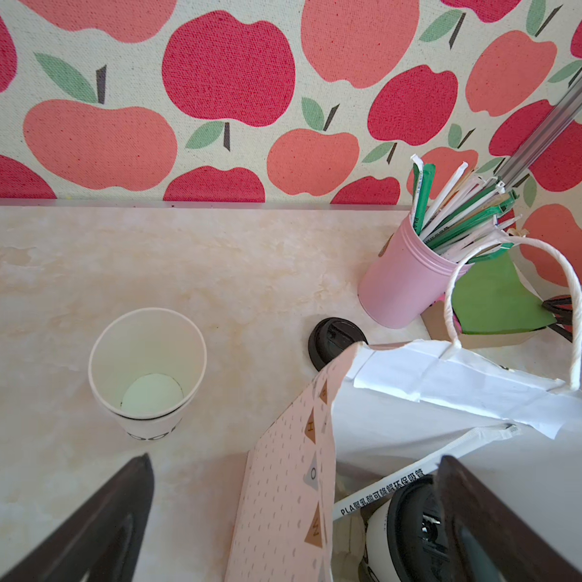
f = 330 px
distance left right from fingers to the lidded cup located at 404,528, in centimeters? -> right 8.5
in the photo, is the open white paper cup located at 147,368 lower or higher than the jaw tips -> Higher.
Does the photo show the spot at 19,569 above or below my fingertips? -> Below.
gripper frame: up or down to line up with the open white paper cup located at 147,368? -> down
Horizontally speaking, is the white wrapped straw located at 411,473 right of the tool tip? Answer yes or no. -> Yes.
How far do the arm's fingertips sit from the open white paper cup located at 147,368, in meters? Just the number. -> 0.297
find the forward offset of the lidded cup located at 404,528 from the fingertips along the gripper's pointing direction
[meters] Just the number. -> 0.082
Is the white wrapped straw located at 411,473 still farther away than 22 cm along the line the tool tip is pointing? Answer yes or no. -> No.
